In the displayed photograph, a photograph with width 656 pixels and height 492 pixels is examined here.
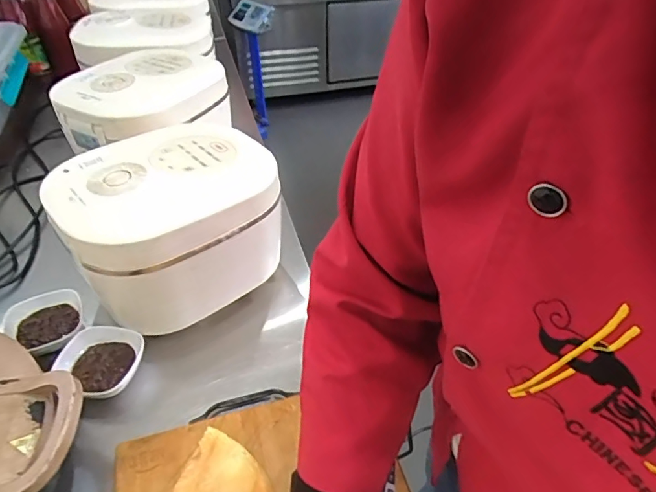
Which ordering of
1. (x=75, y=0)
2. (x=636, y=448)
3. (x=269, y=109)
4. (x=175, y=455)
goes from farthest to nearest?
1. (x=269, y=109)
2. (x=75, y=0)
3. (x=175, y=455)
4. (x=636, y=448)

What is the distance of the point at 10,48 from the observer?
1148mm

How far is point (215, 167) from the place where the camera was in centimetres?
64.2

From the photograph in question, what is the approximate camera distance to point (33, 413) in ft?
1.631

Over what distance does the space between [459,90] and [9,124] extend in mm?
1118

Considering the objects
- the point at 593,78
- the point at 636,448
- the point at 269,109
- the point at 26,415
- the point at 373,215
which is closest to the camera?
the point at 593,78

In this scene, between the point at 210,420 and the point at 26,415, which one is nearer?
the point at 26,415

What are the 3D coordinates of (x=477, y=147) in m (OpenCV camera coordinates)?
(0.063, -0.041, 0.204)

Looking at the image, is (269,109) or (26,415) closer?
(26,415)

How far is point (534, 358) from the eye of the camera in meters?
0.207

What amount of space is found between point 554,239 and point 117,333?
61.5 cm

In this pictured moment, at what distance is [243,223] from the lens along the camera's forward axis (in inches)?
24.31

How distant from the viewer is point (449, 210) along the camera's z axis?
22.9 centimetres

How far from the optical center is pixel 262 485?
47.0 centimetres

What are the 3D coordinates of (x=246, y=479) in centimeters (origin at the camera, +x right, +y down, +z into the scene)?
(-8.0, 22.8, 47.3)

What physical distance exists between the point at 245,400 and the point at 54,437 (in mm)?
214

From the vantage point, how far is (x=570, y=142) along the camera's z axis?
6.45 inches

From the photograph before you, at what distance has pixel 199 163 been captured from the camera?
25.37 inches

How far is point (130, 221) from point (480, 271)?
446mm

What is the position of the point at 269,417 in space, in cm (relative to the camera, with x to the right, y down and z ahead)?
(-7.0, 20.5, 57.6)

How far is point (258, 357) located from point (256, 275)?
0.115 m

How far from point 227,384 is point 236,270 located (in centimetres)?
15.1

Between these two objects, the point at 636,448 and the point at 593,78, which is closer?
the point at 593,78
